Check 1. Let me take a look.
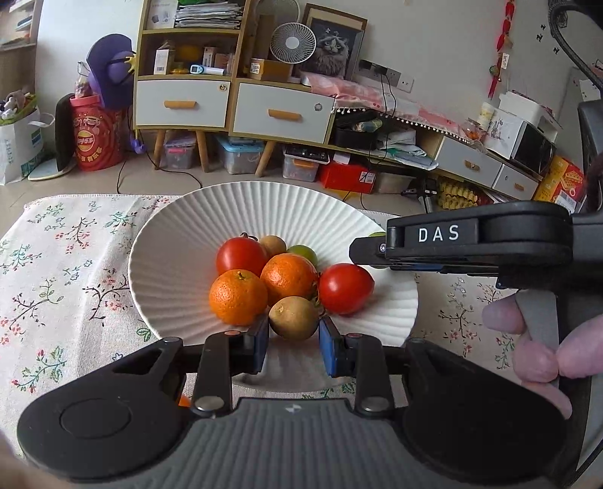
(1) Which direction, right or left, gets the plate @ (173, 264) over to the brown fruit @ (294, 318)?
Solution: right
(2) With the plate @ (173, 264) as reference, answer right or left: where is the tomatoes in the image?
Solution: right
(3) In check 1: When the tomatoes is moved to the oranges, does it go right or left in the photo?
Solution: left
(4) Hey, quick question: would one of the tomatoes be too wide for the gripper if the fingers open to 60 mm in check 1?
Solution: No
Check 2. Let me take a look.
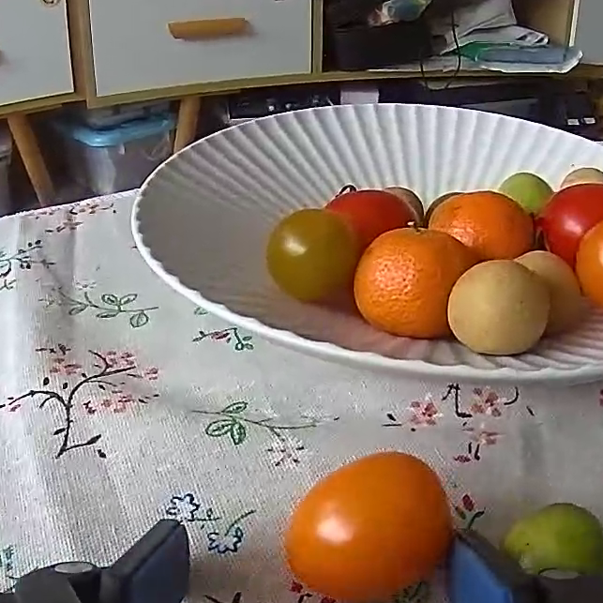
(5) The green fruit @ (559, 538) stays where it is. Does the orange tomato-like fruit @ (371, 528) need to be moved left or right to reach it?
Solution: right
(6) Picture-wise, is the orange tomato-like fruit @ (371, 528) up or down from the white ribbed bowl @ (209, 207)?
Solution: down
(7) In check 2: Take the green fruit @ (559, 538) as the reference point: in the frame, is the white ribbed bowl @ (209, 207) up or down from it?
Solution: up
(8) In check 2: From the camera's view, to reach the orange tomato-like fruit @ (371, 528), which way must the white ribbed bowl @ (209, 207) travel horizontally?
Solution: right
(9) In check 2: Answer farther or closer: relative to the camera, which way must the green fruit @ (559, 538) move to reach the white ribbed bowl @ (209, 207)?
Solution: farther
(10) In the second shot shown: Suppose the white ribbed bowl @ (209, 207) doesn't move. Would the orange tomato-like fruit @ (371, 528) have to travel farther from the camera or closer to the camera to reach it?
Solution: farther
